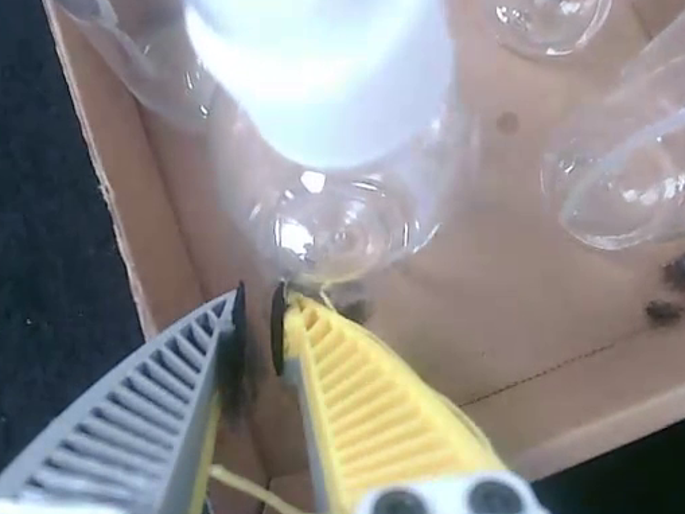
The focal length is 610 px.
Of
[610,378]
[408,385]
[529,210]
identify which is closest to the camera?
[408,385]

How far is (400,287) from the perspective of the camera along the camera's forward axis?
0.170 meters

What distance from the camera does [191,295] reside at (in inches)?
6.17

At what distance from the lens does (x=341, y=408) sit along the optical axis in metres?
0.100

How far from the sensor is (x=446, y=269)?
172mm

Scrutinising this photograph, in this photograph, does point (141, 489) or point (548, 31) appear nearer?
point (141, 489)

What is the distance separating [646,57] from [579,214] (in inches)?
1.97

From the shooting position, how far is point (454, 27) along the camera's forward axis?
0.598 ft

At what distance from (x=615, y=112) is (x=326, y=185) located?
0.086 m

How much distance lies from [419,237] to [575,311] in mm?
46

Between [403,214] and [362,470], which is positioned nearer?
[362,470]

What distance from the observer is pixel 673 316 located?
0.548ft

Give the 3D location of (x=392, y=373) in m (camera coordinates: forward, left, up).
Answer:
(0.105, -0.008, -0.019)

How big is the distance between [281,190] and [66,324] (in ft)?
0.231

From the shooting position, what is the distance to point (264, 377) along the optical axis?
0.167 m

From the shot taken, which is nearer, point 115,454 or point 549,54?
point 115,454

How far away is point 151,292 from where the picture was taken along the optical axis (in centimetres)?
12.3

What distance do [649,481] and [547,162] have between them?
0.286 ft

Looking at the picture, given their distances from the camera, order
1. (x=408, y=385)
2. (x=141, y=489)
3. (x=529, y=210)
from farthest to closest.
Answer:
(x=529, y=210)
(x=408, y=385)
(x=141, y=489)

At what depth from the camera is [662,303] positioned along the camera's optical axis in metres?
0.169

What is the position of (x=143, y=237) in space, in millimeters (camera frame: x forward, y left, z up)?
(133, 44, 4)

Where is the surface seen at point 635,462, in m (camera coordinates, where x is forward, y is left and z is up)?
(0.165, -0.075, -0.052)

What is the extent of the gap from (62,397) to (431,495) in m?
0.123
